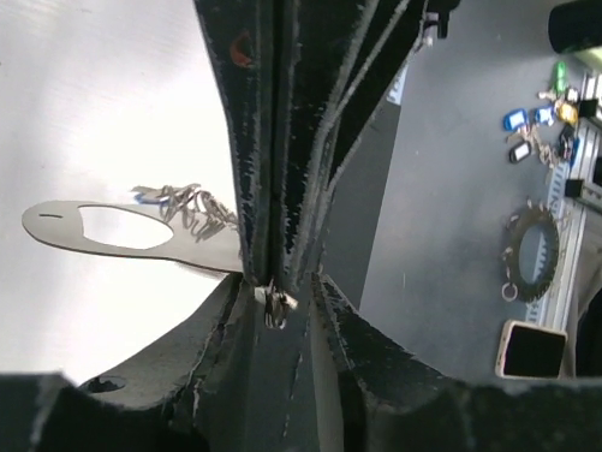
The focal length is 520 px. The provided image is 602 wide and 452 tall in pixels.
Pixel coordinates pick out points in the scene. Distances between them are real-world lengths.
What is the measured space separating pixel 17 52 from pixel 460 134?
48.2 centimetres

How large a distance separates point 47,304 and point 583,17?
0.731 metres

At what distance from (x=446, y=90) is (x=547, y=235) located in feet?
0.967

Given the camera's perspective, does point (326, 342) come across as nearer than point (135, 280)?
Yes

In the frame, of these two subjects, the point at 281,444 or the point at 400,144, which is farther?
the point at 400,144

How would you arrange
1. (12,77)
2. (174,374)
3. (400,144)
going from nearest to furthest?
(174,374), (12,77), (400,144)

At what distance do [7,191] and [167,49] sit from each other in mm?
161

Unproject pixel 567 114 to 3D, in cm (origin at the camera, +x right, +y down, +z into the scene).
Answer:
(39.1, -16.3, 76.9)

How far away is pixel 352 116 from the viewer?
0.130m

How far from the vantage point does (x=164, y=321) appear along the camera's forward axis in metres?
0.423

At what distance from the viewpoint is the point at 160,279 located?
16.46 inches

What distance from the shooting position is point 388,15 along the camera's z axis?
0.112m

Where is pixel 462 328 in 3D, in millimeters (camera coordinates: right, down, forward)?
(203, 130, 665)

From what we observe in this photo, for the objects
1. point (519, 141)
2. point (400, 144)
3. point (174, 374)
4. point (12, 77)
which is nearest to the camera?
point (174, 374)

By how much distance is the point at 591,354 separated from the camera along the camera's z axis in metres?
0.981

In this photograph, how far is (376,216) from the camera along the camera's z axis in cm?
55.8

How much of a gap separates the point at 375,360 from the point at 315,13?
2.33 inches

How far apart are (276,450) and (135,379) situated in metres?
0.468

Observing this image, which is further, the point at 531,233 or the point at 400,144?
the point at 531,233

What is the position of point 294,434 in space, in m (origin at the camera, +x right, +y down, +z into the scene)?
(-0.006, 0.204, 0.512)

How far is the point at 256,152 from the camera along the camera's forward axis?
0.105 meters

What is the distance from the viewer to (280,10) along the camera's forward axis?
9.3 cm

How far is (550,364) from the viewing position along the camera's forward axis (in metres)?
0.780
